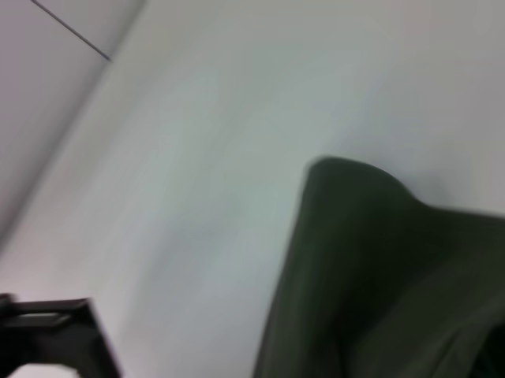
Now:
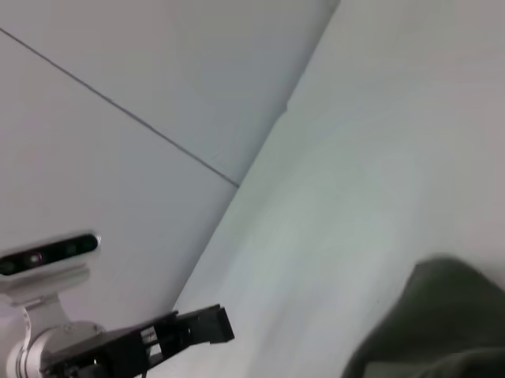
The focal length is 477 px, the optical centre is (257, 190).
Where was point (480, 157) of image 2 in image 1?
[451, 81]
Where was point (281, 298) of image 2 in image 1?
[170, 225]
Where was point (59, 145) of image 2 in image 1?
out of view
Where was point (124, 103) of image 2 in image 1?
out of view
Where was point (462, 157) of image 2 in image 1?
[427, 77]
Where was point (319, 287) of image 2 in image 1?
[222, 219]
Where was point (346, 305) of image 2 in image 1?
[257, 250]
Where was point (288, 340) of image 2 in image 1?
[178, 282]
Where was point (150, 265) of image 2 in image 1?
out of view
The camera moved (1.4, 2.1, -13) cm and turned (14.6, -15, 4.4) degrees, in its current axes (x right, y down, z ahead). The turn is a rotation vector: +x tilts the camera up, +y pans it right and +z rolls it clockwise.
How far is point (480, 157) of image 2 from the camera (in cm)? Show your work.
In image 1: (451, 81)
Lens distortion: small
Corrected for the turn = (451, 81) rotated by (-14.6, 15, -4.4) degrees = (603, 176)
Shift in x = 603 - 480 = 123 px
Pixels from centre = 603 - 257 = 346 px
Depth = (focal length · move right - pixels from centre · move ahead) / shift = (477 · 1.4 - 346 · (-13)) / 123 = (667.8 - (-4498)) / 123 = 5165.8 / 123 = 42.0 cm
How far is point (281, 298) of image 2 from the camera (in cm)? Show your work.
In image 1: (170, 225)
Lens distortion: small
Corrected for the turn = (170, 225) rotated by (-14.6, 15, -4.4) degrees = (303, 354)
Shift in y = 354 - 298 = 56 px
Pixels from centre = 354 - 190 = 164 px
Depth = (focal length · move down - pixels from centre · move ahead) / shift = (477 · 2.1 - 164 · (-13)) / 56 = (1001.7 - (-2132)) / 56 = 3133.7 / 56 = 56.0 cm
